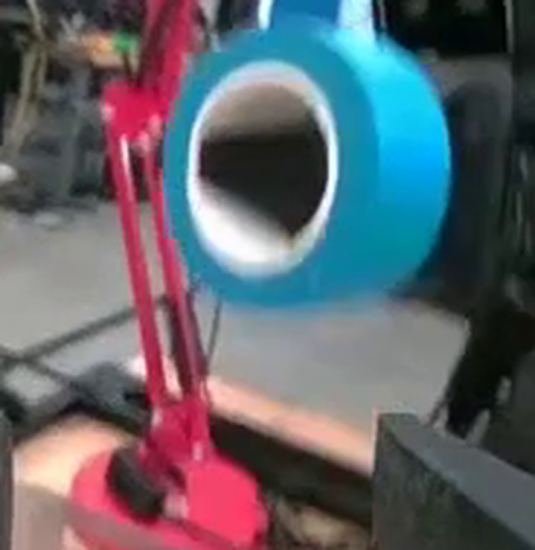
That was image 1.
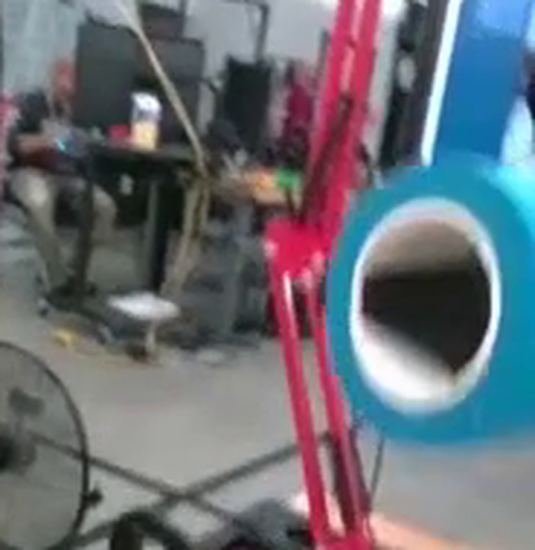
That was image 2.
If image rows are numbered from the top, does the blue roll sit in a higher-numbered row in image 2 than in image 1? yes
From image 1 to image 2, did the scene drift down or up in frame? down
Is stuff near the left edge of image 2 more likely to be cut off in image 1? yes
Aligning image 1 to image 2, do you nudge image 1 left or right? right
